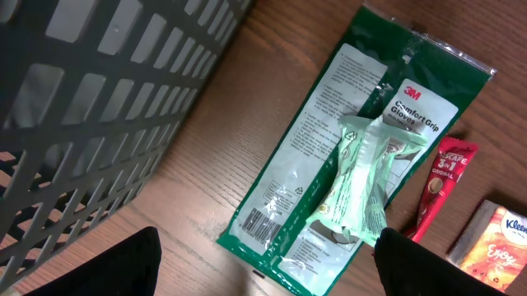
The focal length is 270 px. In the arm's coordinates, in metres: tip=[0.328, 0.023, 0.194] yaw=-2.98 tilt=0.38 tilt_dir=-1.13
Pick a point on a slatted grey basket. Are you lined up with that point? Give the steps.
Slatted grey basket: pixel (109, 60)
Where the gripper would land: (284, 164)
Error right in the image ≈ -0.070 m
Error up in the image ≈ 0.069 m
Image right, in the arm's axes = (cos(yaw), sin(yaw)) = (cos(-2.98), sin(-2.98)) = (-0.987, -0.161)
Image up, in the arm's axes = (-sin(yaw), cos(yaw)) = (0.161, -0.987)
Move = error right × image right + error up × image up = -0.070 × (-0.987, -0.161) + 0.069 × (0.161, -0.987) = (0.080, -0.057) m
Target = tip + move = (0.328, 0.023) + (0.080, -0.057) = (0.408, -0.034) m
Length of the move = √(0.080² + (-0.057)²) = 0.098 m
Lined up (within 0.02 m)? 0.098 ≥ 0.02, so no
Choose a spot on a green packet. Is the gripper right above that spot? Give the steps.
Green packet: pixel (350, 212)
Where the gripper would land: (284, 164)
Error right in the image ≈ 0.063 m
Error up in the image ≈ -0.038 m
Image right, in the arm's axes = (cos(yaw), sin(yaw)) = (cos(-2.98), sin(-2.98)) = (-0.987, -0.161)
Image up, in the arm's axes = (-sin(yaw), cos(yaw)) = (0.161, -0.987)
Move = error right × image right + error up × image up = 0.063 × (-0.987, -0.161) + (-0.038) × (0.161, -0.987) = (-0.068, 0.027) m
Target = tip + move = (0.328, 0.023) + (-0.068, 0.027) = (0.260, 0.050) m
Length of the move = √((-0.068)² + 0.027²) = 0.073 m
Lined up (within 0.02 m)? 0.073 ≥ 0.02, so no
